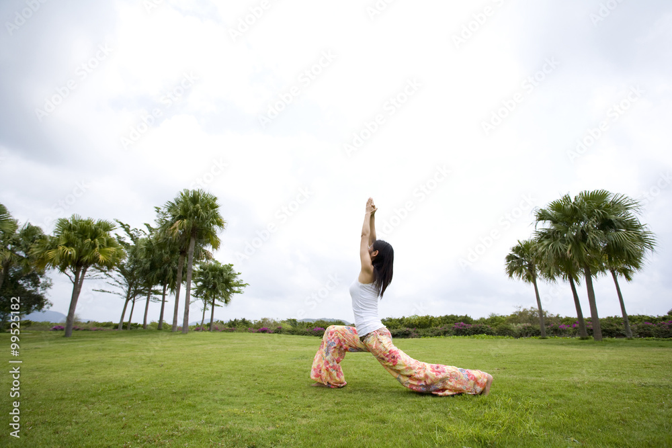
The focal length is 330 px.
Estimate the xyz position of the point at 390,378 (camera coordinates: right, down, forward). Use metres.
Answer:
(0.98, 2.81, 6.03)

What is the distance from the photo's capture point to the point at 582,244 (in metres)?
16.4

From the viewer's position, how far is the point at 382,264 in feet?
15.5

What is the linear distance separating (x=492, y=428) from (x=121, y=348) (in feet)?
46.6

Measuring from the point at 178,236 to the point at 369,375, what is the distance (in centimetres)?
1940

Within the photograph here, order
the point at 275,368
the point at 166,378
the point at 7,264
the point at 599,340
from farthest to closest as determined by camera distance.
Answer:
the point at 7,264 → the point at 599,340 → the point at 275,368 → the point at 166,378

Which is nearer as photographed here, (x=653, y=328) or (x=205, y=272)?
(x=653, y=328)

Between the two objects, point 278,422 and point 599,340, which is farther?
point 599,340

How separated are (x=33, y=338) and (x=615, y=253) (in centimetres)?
3187

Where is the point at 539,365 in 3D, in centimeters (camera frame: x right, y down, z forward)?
(462, 320, 753)

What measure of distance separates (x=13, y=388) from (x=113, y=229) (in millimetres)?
19370

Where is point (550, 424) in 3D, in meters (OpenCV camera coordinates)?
(2.04, 1.90, 3.15)

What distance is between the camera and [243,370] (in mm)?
6922

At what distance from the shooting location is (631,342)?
15297mm

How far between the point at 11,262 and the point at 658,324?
40.5 metres

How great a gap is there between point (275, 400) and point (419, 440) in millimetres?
2203

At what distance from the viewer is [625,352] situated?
34.7 ft

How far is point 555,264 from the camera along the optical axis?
17.5 m

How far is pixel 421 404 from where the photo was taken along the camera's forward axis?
397 cm

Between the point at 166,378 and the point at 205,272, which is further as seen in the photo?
the point at 205,272

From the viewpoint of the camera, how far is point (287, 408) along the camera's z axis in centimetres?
396

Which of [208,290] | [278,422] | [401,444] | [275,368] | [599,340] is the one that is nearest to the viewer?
[401,444]

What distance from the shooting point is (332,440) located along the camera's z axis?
2.88m
